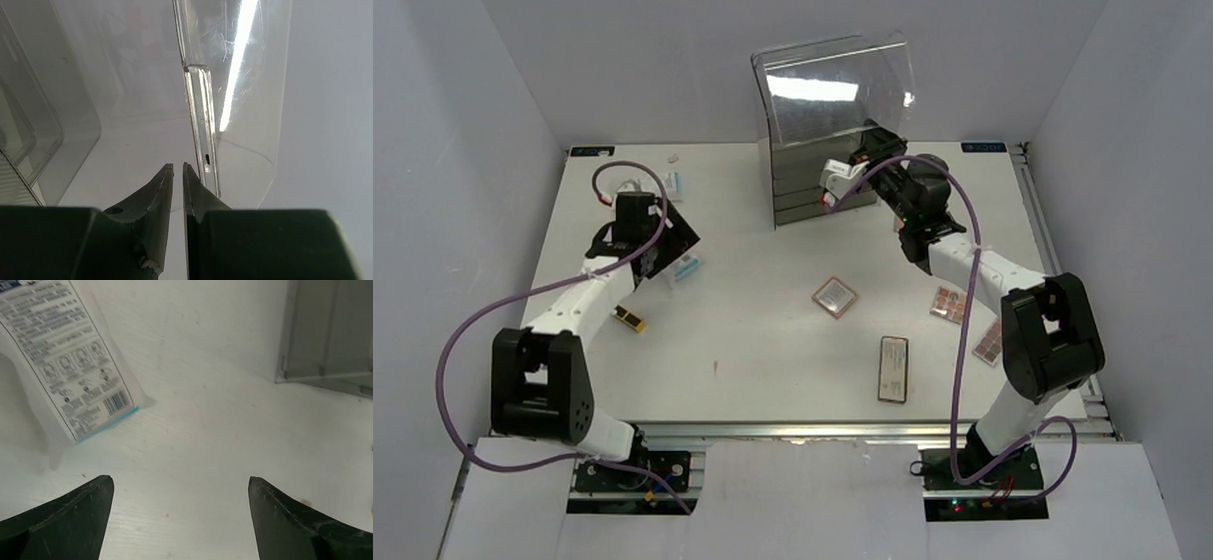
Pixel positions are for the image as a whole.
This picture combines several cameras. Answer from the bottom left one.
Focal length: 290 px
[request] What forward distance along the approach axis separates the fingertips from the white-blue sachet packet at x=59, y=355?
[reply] 0.083m
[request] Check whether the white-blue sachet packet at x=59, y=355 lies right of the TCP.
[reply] No
